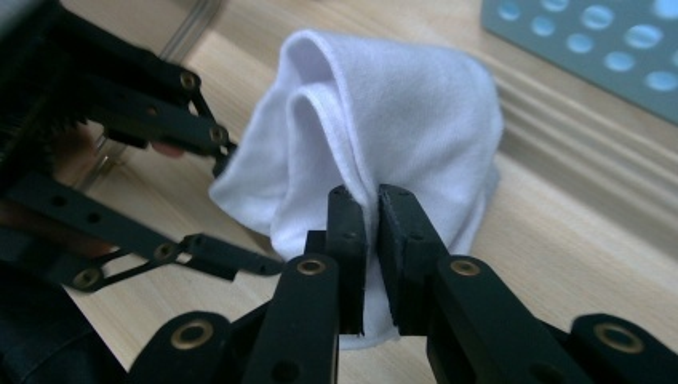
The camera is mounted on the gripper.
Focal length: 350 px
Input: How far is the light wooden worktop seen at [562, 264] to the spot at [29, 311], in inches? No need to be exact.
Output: Roughly 11 in.
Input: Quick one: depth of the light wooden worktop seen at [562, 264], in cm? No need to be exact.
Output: Roughly 14 cm.
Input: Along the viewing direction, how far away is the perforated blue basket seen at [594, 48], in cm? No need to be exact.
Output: Roughly 13 cm.
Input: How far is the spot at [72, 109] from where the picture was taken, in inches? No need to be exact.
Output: Roughly 4 in.
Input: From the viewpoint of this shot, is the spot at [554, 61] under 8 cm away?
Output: No.
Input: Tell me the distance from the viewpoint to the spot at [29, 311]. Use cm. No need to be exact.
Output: Roughly 21 cm.
